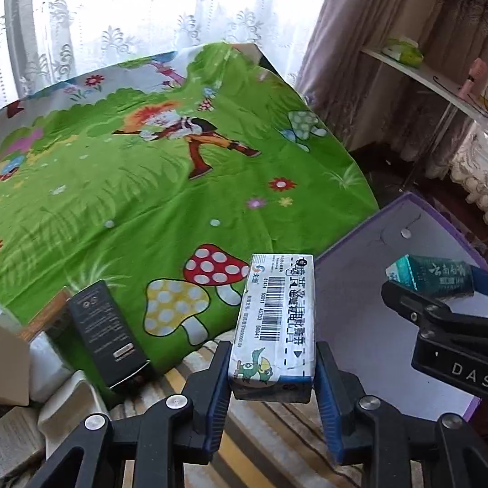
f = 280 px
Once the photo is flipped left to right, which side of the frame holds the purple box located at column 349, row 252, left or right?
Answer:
left
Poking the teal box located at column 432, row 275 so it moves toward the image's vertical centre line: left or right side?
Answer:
right
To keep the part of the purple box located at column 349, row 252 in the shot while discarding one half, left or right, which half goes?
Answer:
left
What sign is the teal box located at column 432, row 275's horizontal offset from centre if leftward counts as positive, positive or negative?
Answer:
negative
